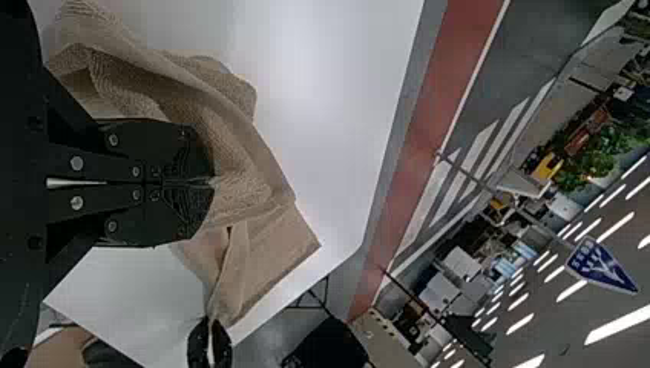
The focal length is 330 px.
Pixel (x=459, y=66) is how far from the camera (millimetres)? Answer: Somewhere near 2682 mm.
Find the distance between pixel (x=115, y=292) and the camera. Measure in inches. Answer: I'd say 17.2 in.
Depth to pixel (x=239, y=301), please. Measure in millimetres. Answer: Looks like 666 mm.
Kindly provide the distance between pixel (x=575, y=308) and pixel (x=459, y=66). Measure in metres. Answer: Looks like 5.530 m.
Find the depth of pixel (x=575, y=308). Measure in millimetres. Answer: 5776 mm.
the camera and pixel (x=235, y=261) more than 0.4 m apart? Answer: yep
